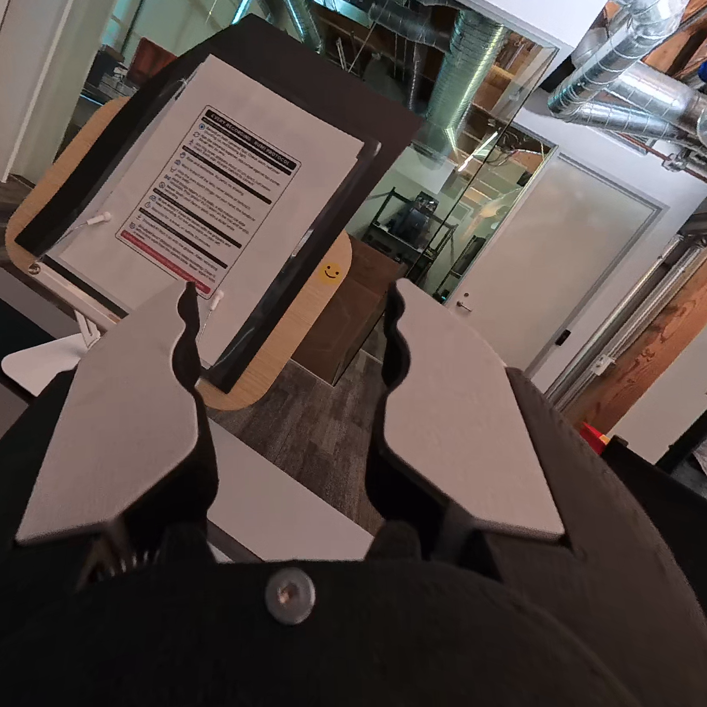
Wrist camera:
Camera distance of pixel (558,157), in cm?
360.1 centimetres

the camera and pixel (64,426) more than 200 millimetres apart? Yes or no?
no

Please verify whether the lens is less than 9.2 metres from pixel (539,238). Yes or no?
yes

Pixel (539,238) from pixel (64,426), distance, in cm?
420.2 centimetres

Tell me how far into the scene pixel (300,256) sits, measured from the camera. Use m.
0.424 metres

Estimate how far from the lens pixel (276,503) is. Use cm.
55.3 centimetres

